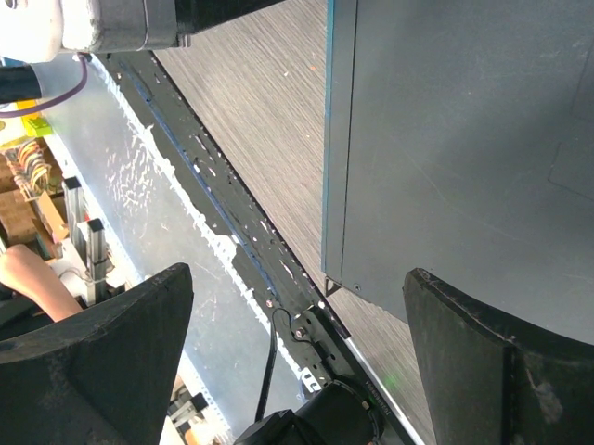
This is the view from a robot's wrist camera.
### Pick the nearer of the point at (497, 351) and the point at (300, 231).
It looks like the point at (497, 351) is nearer.

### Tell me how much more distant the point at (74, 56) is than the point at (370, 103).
The gap is 40.8 centimeters.

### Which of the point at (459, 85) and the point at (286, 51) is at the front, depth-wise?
It looks like the point at (459, 85) is nearer.

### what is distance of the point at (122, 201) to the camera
70.4 centimeters from the camera.

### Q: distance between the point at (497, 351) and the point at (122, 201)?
Estimated: 71.8 centimeters.

